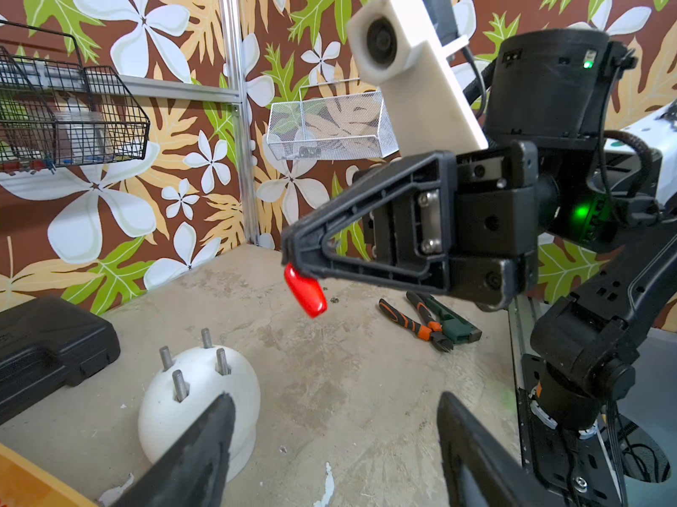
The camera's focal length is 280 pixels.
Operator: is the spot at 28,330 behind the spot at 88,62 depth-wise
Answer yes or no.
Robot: no
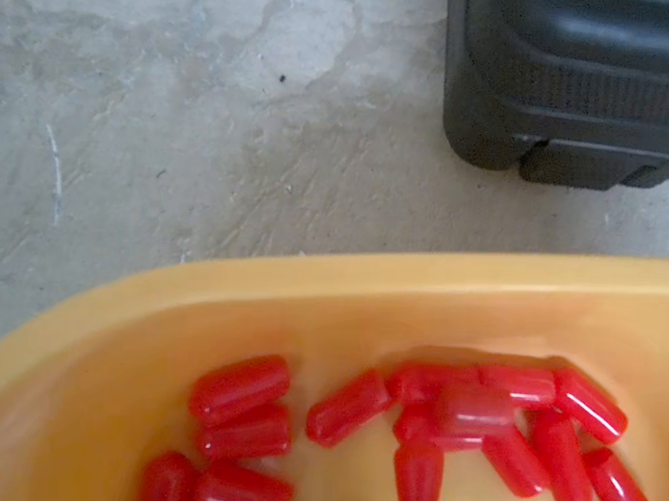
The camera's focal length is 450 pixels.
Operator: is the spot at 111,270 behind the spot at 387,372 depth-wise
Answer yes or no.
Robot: yes
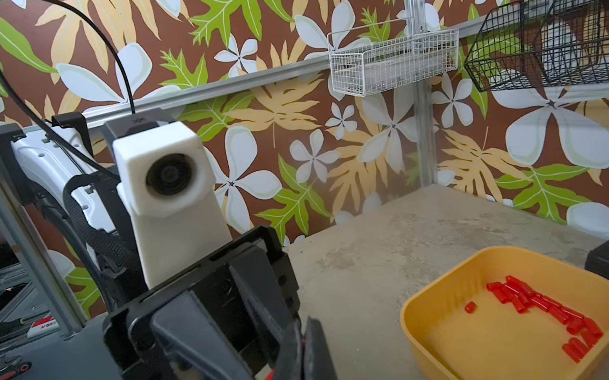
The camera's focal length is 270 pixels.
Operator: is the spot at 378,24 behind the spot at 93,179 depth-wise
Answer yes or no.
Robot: yes
